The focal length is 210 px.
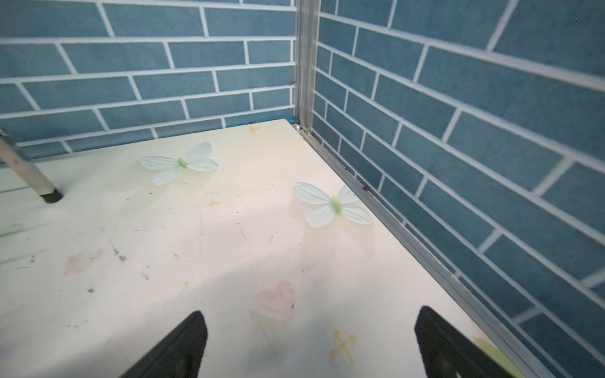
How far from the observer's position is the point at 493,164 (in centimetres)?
21.2

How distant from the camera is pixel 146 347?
166mm

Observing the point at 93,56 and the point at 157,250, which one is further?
the point at 93,56

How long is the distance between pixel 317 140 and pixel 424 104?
271 mm

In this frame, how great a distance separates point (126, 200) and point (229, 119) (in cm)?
24.6

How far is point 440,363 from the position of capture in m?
0.076

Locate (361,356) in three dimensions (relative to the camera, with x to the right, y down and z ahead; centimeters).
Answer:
(4.3, 12.0, 17.2)

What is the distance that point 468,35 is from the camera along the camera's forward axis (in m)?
0.202

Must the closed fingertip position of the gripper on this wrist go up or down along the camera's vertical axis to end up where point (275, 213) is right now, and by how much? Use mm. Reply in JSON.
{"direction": "up", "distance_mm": 32}

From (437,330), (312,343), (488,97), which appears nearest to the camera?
(437,330)

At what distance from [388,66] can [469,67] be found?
0.105m

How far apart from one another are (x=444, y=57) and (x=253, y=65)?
0.324m

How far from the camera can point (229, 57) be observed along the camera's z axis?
1.254 ft

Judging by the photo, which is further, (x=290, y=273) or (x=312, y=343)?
(x=290, y=273)

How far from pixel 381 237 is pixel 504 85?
0.582 ft

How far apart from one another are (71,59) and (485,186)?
55.1 cm

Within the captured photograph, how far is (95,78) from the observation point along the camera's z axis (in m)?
0.322

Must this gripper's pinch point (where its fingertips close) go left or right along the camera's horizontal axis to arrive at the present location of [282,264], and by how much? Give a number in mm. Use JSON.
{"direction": "left", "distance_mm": 26}

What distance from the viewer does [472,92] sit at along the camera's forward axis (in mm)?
211

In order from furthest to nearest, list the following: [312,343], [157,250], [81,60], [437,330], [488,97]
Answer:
[81,60] → [157,250] → [488,97] → [312,343] → [437,330]

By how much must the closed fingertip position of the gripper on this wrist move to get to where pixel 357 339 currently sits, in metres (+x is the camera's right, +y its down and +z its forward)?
(0.043, 0.062, 0.086)

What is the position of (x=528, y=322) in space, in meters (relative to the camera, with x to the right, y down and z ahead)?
(0.229, 0.120, 0.219)

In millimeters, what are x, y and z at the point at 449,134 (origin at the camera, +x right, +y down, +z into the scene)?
(161, -67, 241)

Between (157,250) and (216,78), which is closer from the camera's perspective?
(157,250)

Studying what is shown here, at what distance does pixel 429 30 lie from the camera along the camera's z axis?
230 millimetres

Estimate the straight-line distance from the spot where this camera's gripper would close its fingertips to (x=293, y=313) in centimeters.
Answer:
10.9

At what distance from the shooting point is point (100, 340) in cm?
16.7
